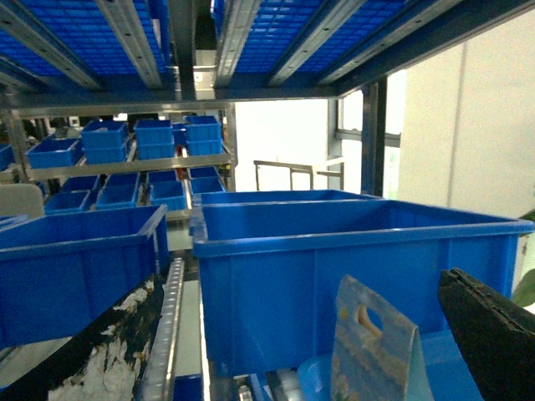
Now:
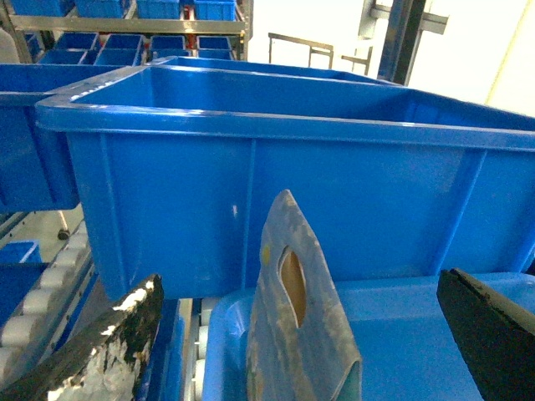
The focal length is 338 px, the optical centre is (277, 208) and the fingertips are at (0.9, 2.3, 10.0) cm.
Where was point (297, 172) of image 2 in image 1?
[339, 268]
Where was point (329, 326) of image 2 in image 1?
[399, 323]
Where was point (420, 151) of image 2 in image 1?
[411, 244]
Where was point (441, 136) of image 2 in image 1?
[422, 234]
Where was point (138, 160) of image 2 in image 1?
[248, 271]
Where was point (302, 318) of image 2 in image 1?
[381, 331]
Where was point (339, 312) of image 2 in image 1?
[402, 316]
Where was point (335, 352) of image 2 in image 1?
[405, 331]
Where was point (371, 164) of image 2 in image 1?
[383, 258]
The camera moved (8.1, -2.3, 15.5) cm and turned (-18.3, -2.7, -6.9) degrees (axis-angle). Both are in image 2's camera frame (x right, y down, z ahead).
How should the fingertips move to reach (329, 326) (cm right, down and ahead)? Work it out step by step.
In image 1: (399, 323)
Lens distortion: small
With the camera's turn undone = (399, 323) rotated by (18.3, 2.7, 6.9) degrees = (402, 226)
Parallax in y = 226 - 326 = -100 px
Pixels from centre = 226 - 208 = 18 px
Depth = (focal length × move down - pixels from centre × move ahead) / parallax = (338 × (-2.3) - 18 × 15.5) / (-100) = (-777.4 - 279) / (-100) = -1056.4 / (-100) = 10.6 cm
Right of the camera = (x - centre x) × depth / focal length = (329 - 277) × 10.6 / 338 = 1.6 cm
Down from the camera = (y - centre y) × depth / focal length = (326 - 208) × 10.6 / 338 = 3.7 cm
Offset = (right, down, depth) - fingertips = (1.6, 3.7, 10.6) - (0.9, 2.3, 10.0) = (0.7, 1.4, 0.6) cm
If I closed now, would that point be between the fingertips? maybe
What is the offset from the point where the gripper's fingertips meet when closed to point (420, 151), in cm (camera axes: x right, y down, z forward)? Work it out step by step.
In image 1: (411, 244)
Lens distortion: small
With the camera's turn undone = (411, 244) rotated by (18.3, 2.7, 6.9) degrees = (432, 152)
Parallax in x = 432 - 420 = 12 px
Pixels from centre = 432 - 277 = 155 px
Depth = (focal length × move right - pixels from centre × move ahead) / parallax = (338 × 8.1 - 155 × 15.5) / 12 = (2737.8 - 2402.5) / 12 = 335.3 / 12 = 27.9 cm
Right of the camera = (x - centre x) × depth / focal length = (420 - 277) × 27.9 / 338 = 11.8 cm
Down from the camera = (y - centre y) × depth / focal length = (151 - 208) × 27.9 / 338 = -4.7 cm
Offset = (right, down, depth) - fingertips = (11.8, -4.7, 27.9) - (0.9, 2.3, 10.0) = (10.9, -7.0, 17.9) cm
If I closed now, would that point be between the fingertips? no
